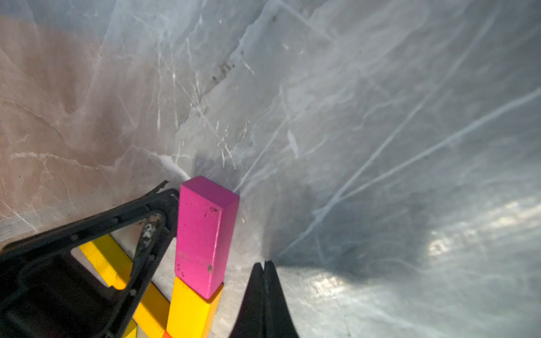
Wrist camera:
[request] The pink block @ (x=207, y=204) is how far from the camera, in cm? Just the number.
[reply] 9.5
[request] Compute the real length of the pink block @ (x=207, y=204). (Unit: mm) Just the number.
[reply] 63
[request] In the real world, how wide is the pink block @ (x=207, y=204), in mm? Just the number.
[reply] 30
